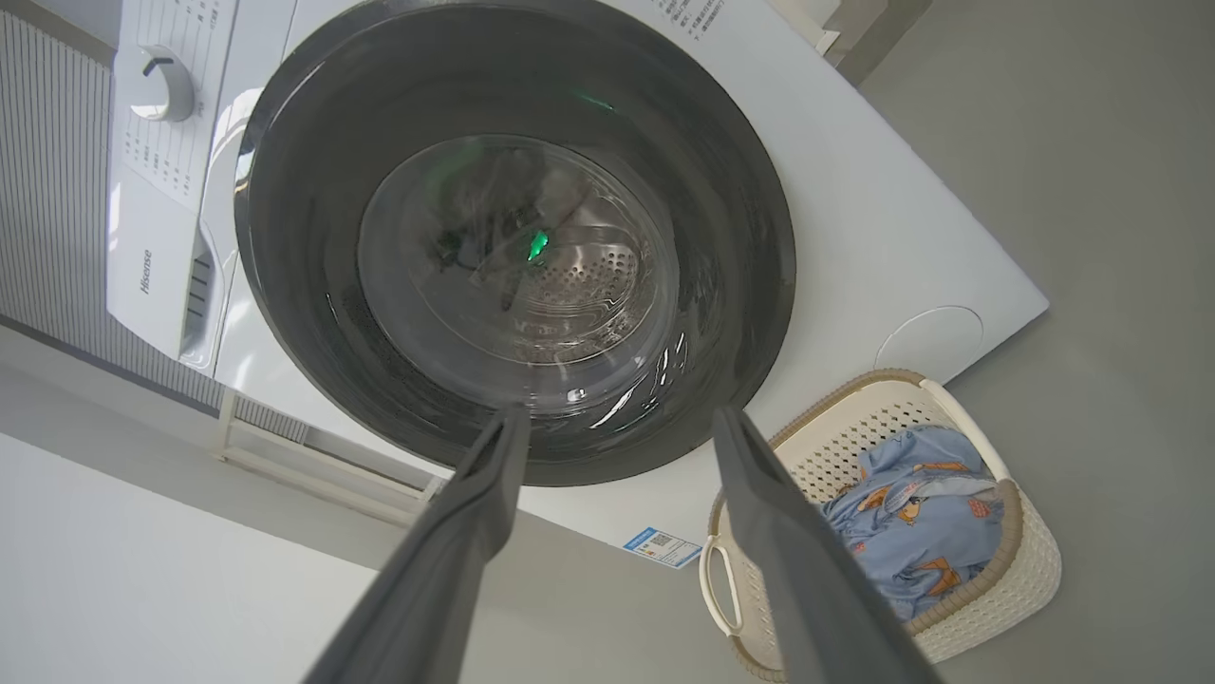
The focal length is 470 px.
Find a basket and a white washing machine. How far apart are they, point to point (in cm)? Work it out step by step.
Basket: at (892, 400), depth ≈ 44.7 cm
White washing machine: at (571, 207), depth ≈ 42.8 cm
Difference in the image plane ≈ 35.6 cm
Depth difference = 44.7 − 42.8 = 1.9 cm
Straight-line distance = √(difference in the image plane² + depth difference²) = √(35.6² + 1.9²) = 35.7 cm
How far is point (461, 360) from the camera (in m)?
0.499
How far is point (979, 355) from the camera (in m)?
0.461
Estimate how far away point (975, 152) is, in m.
0.616
